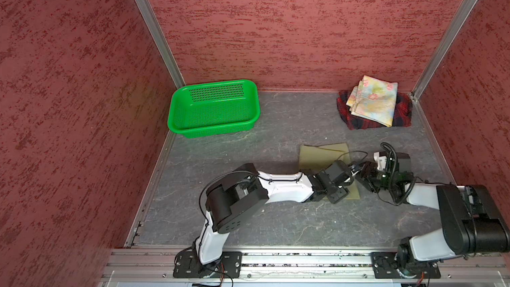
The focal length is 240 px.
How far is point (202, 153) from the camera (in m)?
1.016
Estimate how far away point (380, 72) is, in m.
1.185
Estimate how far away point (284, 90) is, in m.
1.267
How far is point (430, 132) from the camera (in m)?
1.158
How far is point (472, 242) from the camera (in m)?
0.441
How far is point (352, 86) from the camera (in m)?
1.212
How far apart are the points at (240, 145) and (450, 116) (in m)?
0.896
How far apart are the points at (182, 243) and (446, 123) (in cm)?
112.7
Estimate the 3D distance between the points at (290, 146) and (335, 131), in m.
0.218
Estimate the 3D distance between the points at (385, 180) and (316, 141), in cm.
33.3
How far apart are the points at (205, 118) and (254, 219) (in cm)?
51.5
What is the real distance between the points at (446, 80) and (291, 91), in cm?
70.6
